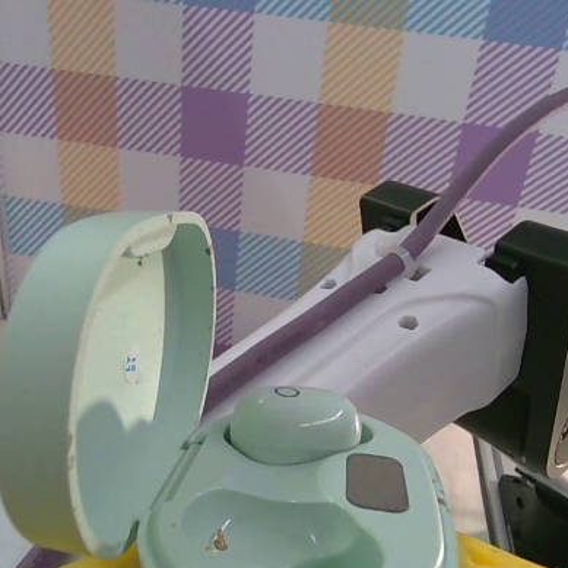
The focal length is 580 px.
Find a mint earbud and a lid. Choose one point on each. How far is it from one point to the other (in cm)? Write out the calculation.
Mint earbud: pixel (282, 424), depth: about 8.5 cm
Lid: pixel (107, 343), depth: about 7.9 cm
Difference across the image: about 2.7 cm
Depth difference = 8.5 - 7.9 = 0.6 cm
Straight-line distance = sqrt(difference across the image^2 + depth difference^2) = sqrt(2.7^2 + 0.6^2) = 2.8 cm
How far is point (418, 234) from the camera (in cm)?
19.6
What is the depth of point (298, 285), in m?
0.81
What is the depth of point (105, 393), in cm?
8.0
